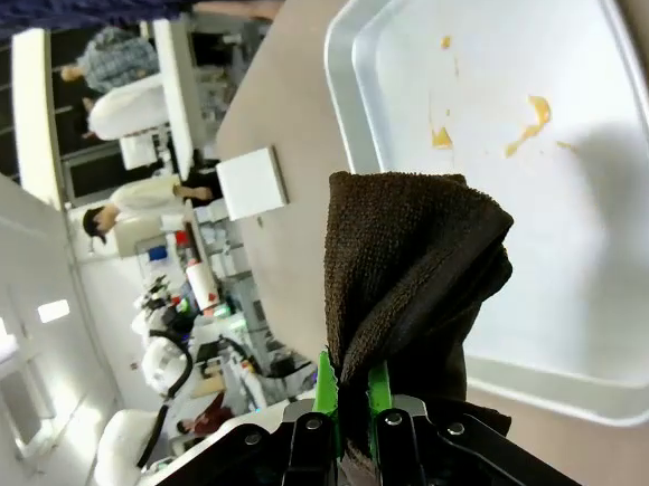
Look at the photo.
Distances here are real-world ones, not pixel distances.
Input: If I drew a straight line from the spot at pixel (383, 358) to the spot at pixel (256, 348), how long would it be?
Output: 2.36 meters
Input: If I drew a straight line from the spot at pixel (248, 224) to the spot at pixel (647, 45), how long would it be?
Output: 0.95 meters
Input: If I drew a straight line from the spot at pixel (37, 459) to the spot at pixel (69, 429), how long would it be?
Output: 0.87 meters
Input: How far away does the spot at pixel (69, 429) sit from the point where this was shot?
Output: 3.00 meters
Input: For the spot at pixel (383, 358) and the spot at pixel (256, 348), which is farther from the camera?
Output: The spot at pixel (256, 348)
